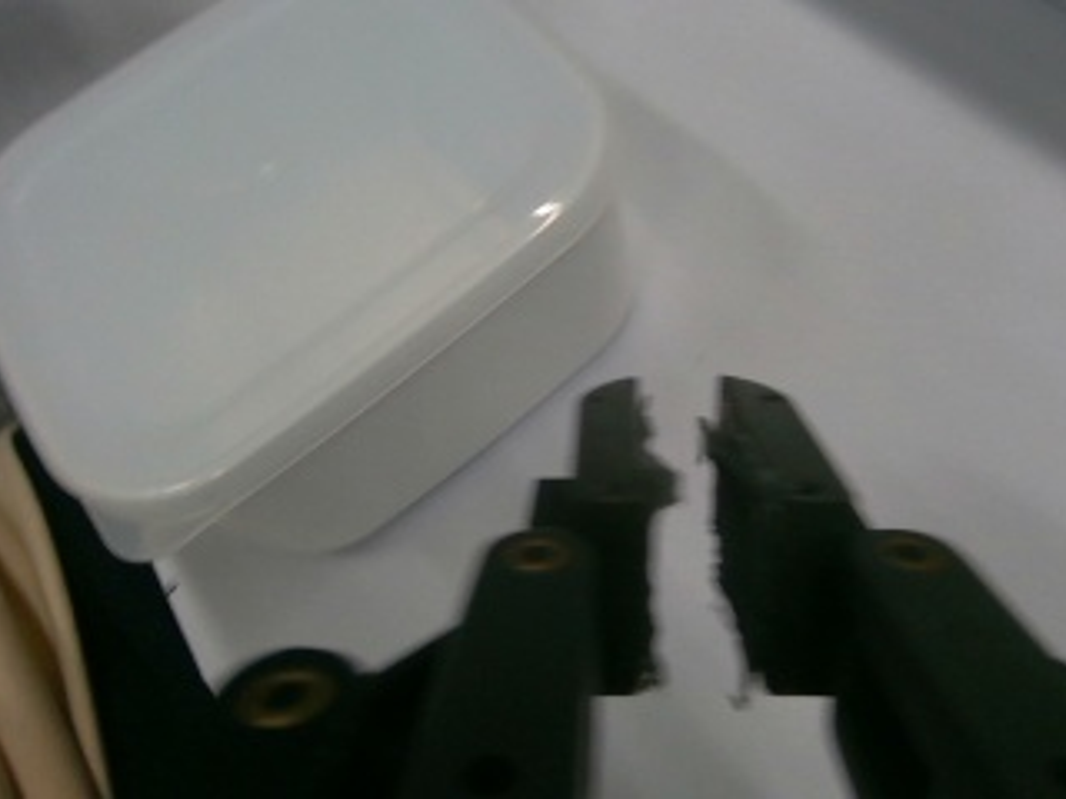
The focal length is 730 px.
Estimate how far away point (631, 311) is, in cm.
19.7
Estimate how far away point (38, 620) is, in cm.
25.3
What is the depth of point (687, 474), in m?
0.178
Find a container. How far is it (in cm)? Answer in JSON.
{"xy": [278, 251], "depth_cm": 14.0}
